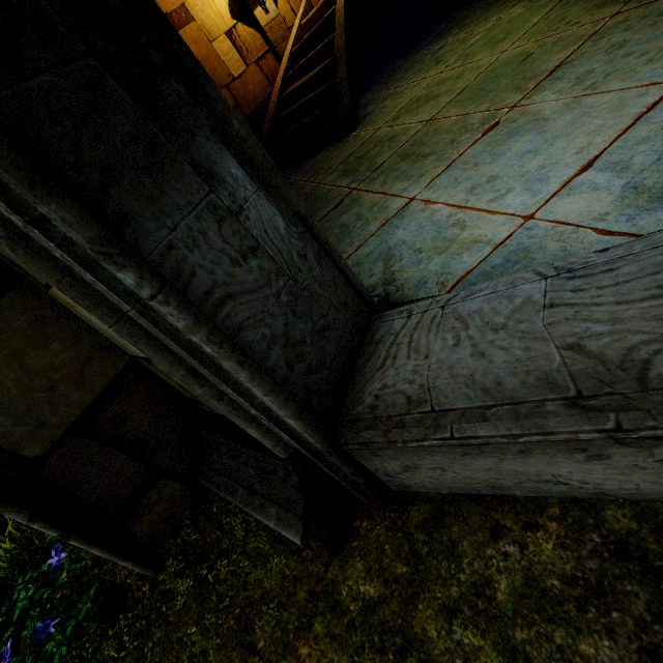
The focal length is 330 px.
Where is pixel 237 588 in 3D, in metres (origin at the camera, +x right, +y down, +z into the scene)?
(-0.44, 1.21, 1.55)

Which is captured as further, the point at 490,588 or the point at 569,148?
the point at 569,148

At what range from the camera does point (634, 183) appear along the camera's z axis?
157cm

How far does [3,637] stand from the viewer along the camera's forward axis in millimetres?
1872

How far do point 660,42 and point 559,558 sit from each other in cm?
313

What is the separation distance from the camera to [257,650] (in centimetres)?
136

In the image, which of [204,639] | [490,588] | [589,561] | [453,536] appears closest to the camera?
[589,561]

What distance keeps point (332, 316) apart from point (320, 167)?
14.6 feet

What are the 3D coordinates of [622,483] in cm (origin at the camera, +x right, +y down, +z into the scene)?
(91, 47, 103)

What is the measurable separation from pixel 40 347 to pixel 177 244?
1047 mm

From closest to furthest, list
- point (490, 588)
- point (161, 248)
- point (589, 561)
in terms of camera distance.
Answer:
point (161, 248), point (589, 561), point (490, 588)

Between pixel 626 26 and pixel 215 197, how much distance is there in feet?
11.6

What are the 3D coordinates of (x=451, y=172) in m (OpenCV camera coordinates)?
(0.96, -1.27, 2.66)

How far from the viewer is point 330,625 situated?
1.33 metres

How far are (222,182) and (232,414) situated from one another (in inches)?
30.6

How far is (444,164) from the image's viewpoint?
2807 mm

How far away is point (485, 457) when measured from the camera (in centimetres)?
109

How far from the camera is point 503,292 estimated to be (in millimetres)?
1278

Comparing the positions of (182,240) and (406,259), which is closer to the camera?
(182,240)

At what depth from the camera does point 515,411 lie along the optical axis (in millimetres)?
982

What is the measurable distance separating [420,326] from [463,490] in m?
0.71

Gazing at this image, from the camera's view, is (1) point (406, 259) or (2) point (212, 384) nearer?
(2) point (212, 384)

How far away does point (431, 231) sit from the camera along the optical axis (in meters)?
2.30
